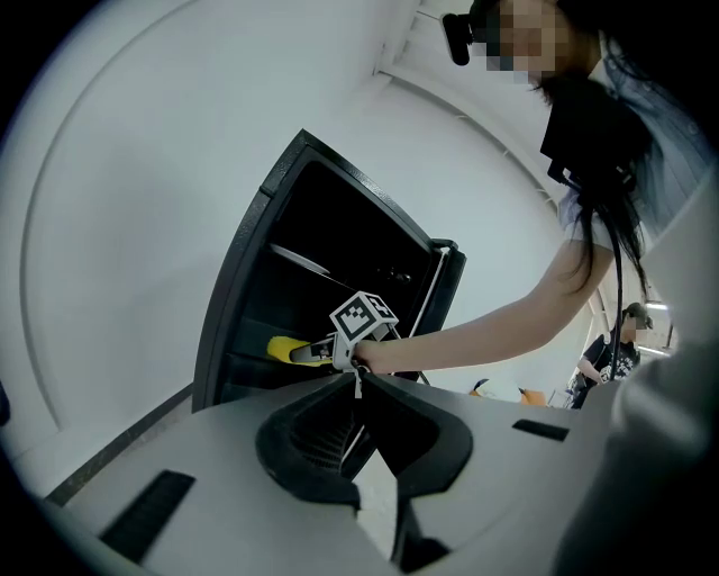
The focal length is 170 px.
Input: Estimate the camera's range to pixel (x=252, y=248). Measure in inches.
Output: 7.4 in
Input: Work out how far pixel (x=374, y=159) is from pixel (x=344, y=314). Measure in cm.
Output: 95.9 cm
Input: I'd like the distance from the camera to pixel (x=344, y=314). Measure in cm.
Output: 25.9 cm
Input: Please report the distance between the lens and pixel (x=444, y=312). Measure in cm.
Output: 35.2 cm
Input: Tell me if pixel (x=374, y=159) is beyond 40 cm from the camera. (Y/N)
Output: Y
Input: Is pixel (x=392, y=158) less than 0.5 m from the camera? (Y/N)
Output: N
